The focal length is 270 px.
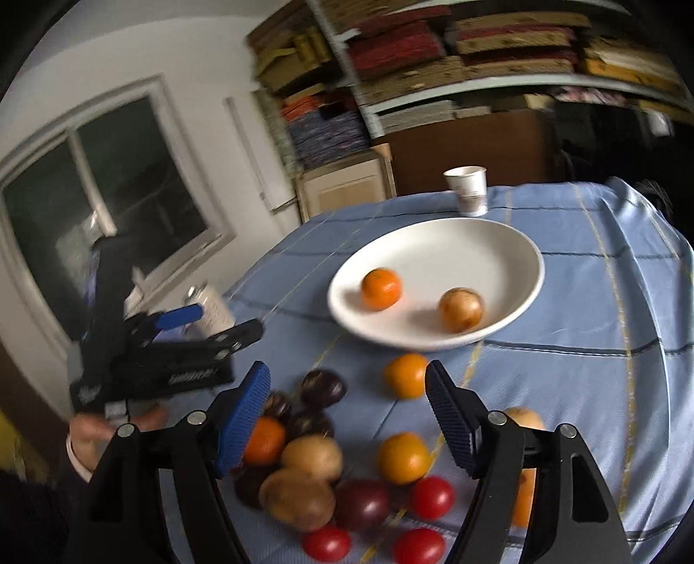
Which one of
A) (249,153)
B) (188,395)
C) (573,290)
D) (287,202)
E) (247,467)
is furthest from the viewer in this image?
(287,202)

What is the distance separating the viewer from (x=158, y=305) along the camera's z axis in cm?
108.5

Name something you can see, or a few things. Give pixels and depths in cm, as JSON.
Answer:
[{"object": "orange fruit", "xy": [405, 375], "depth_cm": 19.4}]

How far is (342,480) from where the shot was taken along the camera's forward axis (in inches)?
6.66

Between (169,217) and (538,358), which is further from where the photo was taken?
(169,217)

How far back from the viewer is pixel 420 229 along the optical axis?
394 millimetres

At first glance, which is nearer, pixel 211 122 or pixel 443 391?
pixel 443 391

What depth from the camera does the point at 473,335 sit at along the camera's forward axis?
7.60 inches

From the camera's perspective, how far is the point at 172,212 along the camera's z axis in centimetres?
116.9

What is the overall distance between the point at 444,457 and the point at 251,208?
1.57 m

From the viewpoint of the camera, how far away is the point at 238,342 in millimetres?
177

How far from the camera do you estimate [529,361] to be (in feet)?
0.61

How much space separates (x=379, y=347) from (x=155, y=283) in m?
1.33

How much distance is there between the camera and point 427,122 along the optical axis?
3.550 ft

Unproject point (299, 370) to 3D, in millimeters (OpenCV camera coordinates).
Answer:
(-55, 83, 288)

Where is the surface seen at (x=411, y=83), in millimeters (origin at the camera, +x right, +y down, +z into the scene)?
(295, -1003, 940)

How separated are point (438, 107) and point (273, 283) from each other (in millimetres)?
1179

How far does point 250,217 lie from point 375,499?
5.139 feet
